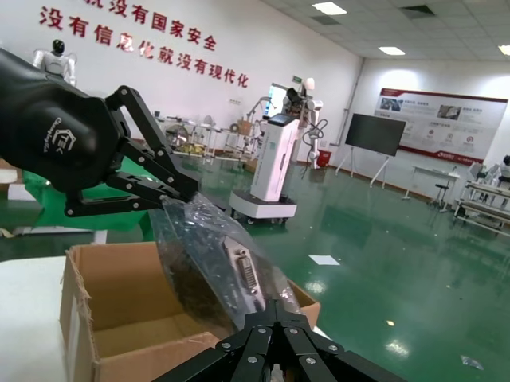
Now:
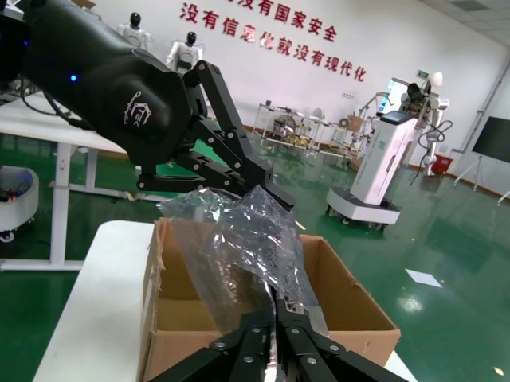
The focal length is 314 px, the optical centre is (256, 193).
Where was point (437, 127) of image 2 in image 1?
[316, 126]
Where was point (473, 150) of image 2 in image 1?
[346, 142]
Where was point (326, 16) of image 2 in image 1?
[204, 25]
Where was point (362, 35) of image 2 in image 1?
[240, 44]
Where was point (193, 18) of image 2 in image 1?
[57, 25]
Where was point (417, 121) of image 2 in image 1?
[299, 121]
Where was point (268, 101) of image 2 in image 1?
[157, 112]
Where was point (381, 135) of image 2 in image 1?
[270, 137]
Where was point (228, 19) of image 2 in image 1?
[100, 27]
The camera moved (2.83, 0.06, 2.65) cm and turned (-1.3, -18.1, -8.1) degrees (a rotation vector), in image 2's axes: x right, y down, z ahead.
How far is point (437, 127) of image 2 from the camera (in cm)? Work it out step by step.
Match in image 1: (316, 126)
Lens distortion: small
With the camera's turn undone = (316, 126) rotated by (1.3, 18.1, 8.1) degrees = (441, 127)
Disparity in x = 441 - 437 = 4 px, too small to triangulate
Depth: about 290.3 cm
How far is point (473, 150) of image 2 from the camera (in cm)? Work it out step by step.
Match in image 1: (346, 142)
Lens distortion: small
With the camera's turn undone = (346, 142) rotated by (1.3, 18.1, 8.1) degrees = (477, 149)
Disparity in x = 477 - 473 = 4 px, too small to triangulate
Depth: about 672.9 cm
